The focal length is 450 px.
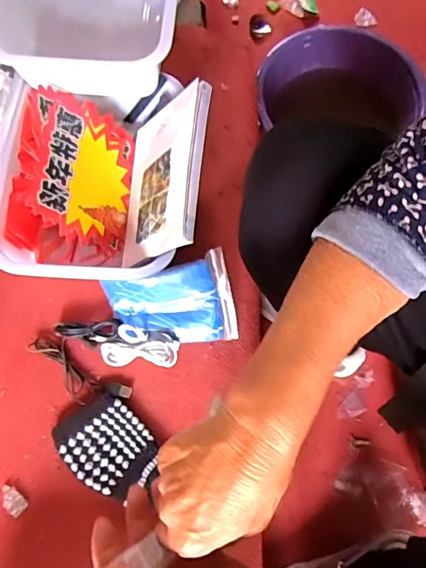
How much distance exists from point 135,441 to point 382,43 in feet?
2.577

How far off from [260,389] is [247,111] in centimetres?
56.8

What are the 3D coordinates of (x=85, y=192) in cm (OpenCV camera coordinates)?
(-15.1, -10.7, 58.1)

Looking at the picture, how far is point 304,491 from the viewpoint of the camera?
2.114ft

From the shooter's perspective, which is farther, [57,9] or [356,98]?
[356,98]

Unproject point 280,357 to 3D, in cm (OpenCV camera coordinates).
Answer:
(4.1, 4.4, 26.5)

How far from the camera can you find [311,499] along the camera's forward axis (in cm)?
63.9

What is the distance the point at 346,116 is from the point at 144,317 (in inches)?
23.17

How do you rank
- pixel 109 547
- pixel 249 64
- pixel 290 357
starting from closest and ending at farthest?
pixel 290 357, pixel 109 547, pixel 249 64

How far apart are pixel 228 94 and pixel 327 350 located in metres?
0.560

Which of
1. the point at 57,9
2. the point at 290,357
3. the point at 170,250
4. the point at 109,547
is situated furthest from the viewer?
the point at 57,9

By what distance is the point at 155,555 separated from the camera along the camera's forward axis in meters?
0.306

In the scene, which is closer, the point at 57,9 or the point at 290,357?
the point at 290,357

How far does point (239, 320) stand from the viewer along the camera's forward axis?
591 millimetres

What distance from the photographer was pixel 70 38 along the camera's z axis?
2.173ft

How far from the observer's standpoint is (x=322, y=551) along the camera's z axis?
2.009 ft

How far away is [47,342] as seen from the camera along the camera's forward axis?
0.569 m

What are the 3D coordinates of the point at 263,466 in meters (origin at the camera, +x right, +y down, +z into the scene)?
(0.029, 0.105, 0.251)

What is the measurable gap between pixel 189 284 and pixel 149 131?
227mm

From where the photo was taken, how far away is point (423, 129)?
26.3cm

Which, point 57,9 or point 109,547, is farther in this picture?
point 57,9

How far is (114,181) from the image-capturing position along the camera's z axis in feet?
2.022

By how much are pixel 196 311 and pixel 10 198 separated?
25.2cm
